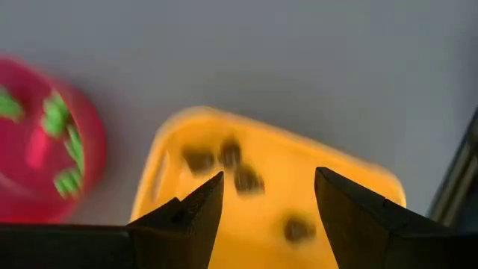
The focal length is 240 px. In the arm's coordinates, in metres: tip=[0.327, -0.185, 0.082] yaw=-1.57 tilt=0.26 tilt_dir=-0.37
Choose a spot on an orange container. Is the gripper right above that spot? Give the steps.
Orange container: pixel (261, 172)
Going straight down, the gripper lands at: (244, 150)
Gap right in the picture ≈ 0.014 m
Gap up in the picture ≈ -0.019 m
Picture right, in the arm's axes = (cos(yaw), sin(yaw)) = (cos(-1.57), sin(-1.57)) = (0.001, -1.000)
Picture up, in the arm's axes = (-sin(yaw), cos(yaw)) = (1.000, 0.001)
Move = gap right × picture right + gap up × picture up = 0.014 × (0.001, -1.000) + (-0.019) × (1.000, 0.001) = (-0.019, -0.014) m
Goal = tip + move = (0.327, -0.185) + (-0.019, -0.014) = (0.308, -0.199) m
Distance to move = √((-0.019)² + (-0.014)²) = 0.024 m
Lined up (within 0.02 m)? 0.024 ≥ 0.02, so no
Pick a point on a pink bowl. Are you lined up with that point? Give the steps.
Pink bowl: pixel (45, 142)
Going straight down, the gripper lands at: (244, 150)
Gap right in the picture ≈ -0.155 m
Gap up in the picture ≈ 0.006 m
Picture right, in the arm's axes = (cos(yaw), sin(yaw)) = (cos(-1.57), sin(-1.57)) = (0.001, -1.000)
Picture up, in the arm's axes = (-sin(yaw), cos(yaw)) = (1.000, 0.001)
Move = gap right × picture right + gap up × picture up = -0.155 × (0.001, -1.000) + 0.006 × (1.000, 0.001) = (0.006, 0.155) m
Goal = tip + move = (0.327, -0.185) + (0.006, 0.155) = (0.333, -0.030) m
Distance to move = √(0.006² + 0.155²) = 0.155 m
Lined up (within 0.02 m)? 0.155 ≥ 0.02, so no
